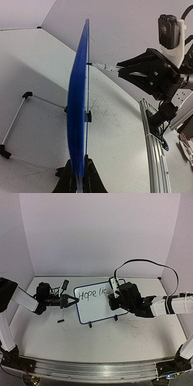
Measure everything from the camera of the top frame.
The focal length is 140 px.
<question>how much the gripper must go left-right, up-down and front-back for touching the board at (78, 100)? A rough figure will do.</question>
<answer>left by 0 centimetres, up by 7 centimetres, back by 2 centimetres</answer>
